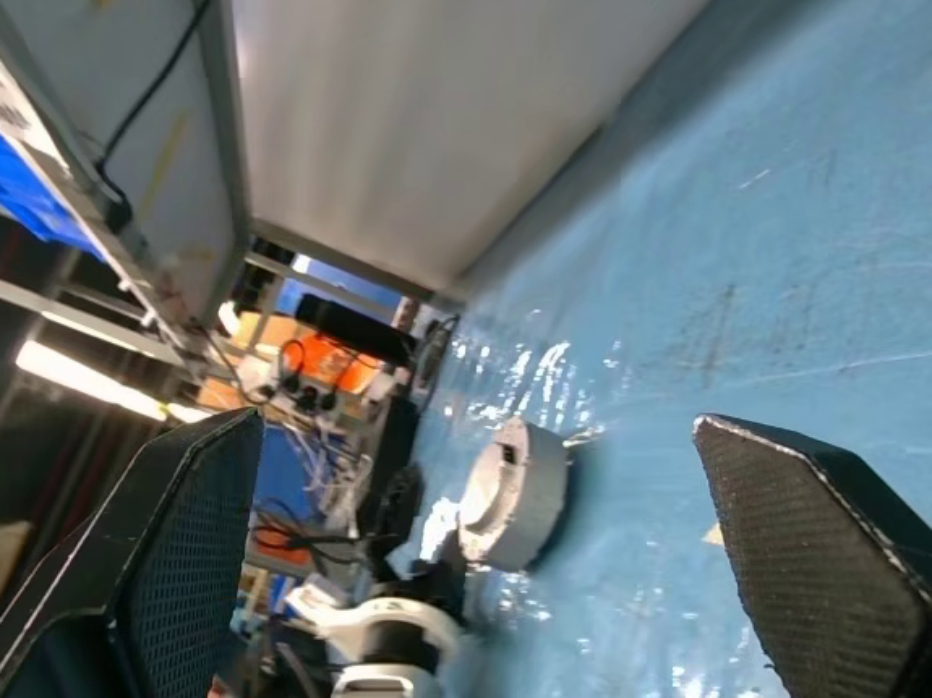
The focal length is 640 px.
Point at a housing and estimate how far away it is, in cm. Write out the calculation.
Pixel: (519, 494)
Opposite edges: (482, 568), (545, 430)
Span in pixels = sqrt((545 - 482)^2 + (568 - 430)^2) = 152 px
True span ≈ 9.0 cm
Depth = focal length * true span / span in pixels = 640 * 9.0 / 152 = 37.9 cm
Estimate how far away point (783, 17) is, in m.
0.356
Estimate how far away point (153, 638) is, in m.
0.065
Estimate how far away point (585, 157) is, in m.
0.627
